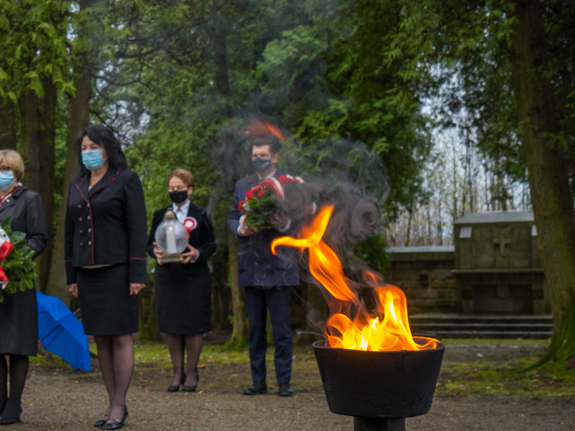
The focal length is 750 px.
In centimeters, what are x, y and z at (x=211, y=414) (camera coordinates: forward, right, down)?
(577, -59, 155)

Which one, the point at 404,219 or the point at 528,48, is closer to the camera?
the point at 528,48

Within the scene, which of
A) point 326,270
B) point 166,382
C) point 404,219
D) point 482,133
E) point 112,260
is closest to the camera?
point 326,270

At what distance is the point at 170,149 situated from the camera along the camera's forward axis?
488 inches

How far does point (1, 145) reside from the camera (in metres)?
10.6

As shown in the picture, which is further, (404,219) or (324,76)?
(404,219)

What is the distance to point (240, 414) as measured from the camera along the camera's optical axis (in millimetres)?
5806

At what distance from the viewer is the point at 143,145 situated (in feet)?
43.2

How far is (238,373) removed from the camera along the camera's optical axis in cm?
886

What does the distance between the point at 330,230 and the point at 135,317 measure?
176 cm

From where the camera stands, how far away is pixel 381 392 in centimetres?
243

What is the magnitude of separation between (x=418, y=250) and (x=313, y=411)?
37.3 feet

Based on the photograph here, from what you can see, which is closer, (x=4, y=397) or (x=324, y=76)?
(x=4, y=397)

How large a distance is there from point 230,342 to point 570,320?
22.0ft

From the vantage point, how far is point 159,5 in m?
9.82

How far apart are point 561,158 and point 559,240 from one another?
90cm

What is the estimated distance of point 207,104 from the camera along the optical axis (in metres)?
12.3

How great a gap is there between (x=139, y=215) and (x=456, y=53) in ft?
13.3

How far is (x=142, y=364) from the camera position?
32.3ft

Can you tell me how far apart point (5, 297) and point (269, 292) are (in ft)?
7.87

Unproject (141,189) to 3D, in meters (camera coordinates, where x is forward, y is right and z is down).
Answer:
(5.27, -1.03, -0.18)

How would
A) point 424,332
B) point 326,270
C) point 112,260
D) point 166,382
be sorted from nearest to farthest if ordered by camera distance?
point 326,270, point 112,260, point 166,382, point 424,332

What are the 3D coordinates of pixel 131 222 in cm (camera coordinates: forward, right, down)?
(510, -107, 5)
